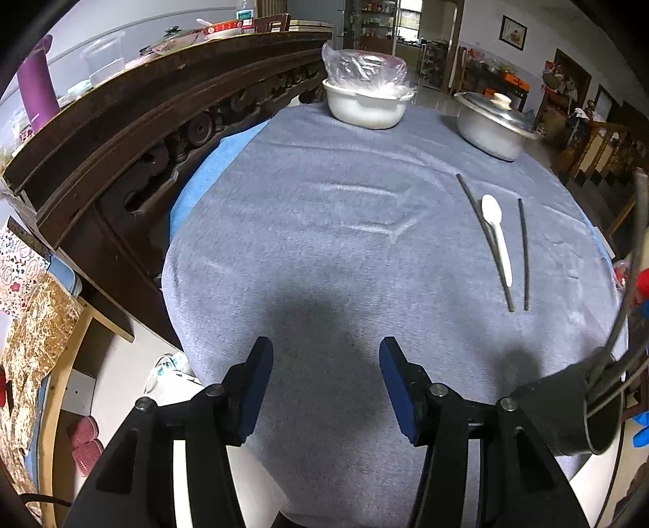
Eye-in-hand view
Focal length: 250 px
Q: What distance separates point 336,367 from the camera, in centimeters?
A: 19 centimeters
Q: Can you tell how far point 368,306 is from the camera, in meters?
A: 0.22 meters
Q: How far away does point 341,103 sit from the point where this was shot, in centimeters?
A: 39 centimeters
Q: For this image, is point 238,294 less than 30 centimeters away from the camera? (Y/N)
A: Y
